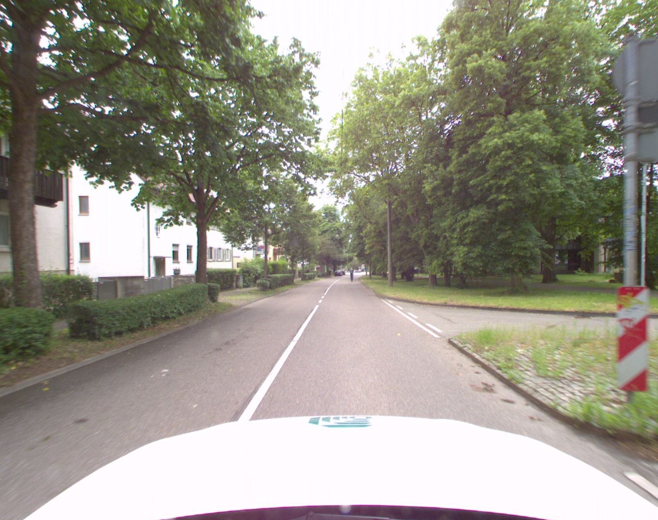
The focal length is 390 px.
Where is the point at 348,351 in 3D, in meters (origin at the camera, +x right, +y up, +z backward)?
(0.37, -1.69, -7.27)

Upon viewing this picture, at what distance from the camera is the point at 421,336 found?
8.61 metres

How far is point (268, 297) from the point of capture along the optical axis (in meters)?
23.2

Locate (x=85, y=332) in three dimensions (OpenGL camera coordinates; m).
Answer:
(-4.87, -1.44, -7.84)

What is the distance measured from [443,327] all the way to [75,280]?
12010 mm

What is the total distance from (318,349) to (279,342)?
47.7 inches

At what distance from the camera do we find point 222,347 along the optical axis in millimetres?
7814

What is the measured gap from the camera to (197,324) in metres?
11.7

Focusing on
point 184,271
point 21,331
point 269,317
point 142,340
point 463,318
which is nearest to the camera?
point 21,331

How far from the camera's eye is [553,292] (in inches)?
743

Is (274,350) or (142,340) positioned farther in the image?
(142,340)

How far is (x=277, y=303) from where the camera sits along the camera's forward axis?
734 inches

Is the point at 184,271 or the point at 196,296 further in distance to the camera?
the point at 184,271

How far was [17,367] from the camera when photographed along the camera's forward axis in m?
5.83

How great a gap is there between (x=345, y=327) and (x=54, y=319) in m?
6.24

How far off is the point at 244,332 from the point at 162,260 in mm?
18310

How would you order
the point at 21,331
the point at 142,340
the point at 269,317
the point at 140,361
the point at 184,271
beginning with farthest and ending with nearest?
the point at 184,271, the point at 269,317, the point at 142,340, the point at 140,361, the point at 21,331

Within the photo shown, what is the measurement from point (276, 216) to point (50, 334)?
19574mm

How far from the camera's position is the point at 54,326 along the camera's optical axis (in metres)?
6.52

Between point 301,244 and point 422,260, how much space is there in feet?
44.9

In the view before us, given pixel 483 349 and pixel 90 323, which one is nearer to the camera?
pixel 483 349

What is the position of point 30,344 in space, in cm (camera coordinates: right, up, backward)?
(-468, -132, -616)

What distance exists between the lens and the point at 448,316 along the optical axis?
41.8 ft
